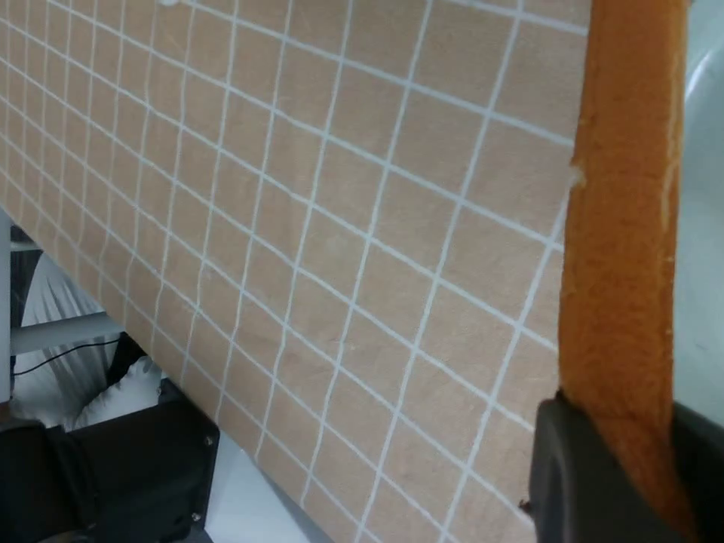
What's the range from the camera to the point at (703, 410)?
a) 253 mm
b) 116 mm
a)
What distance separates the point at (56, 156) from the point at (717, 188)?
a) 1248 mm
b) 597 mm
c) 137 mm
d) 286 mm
b)
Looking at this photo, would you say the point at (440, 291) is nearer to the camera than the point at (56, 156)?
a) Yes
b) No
a)
